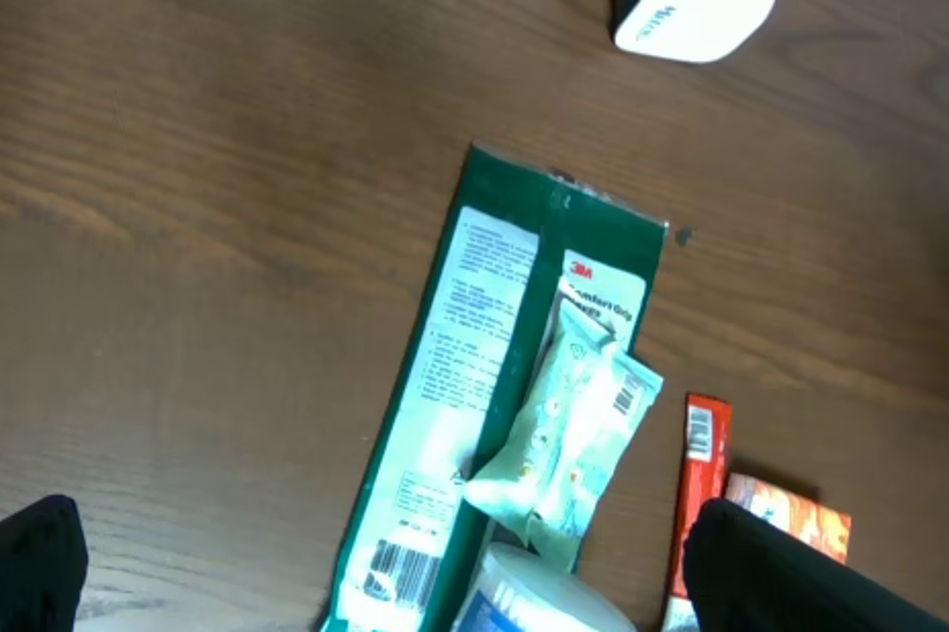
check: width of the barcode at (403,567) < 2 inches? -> Yes.
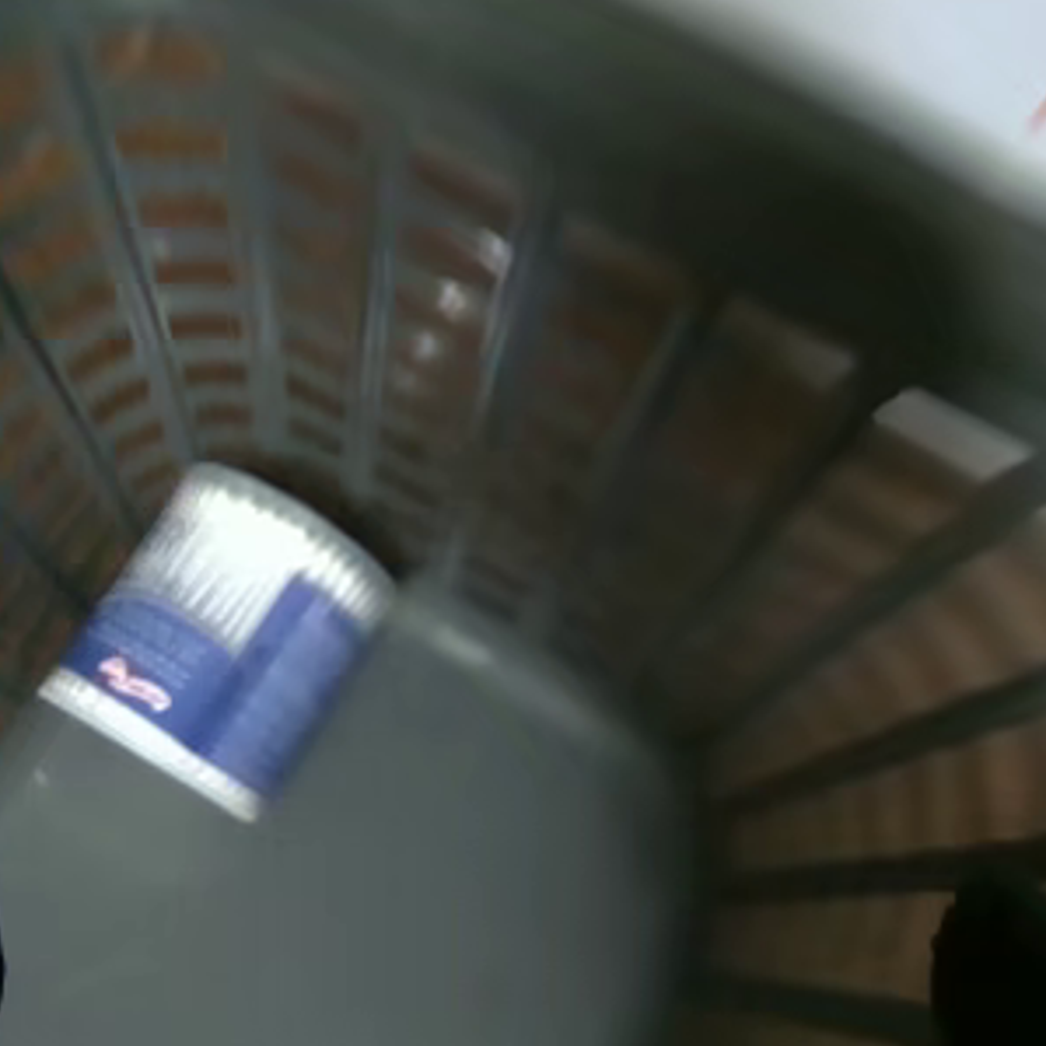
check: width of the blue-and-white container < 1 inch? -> No.
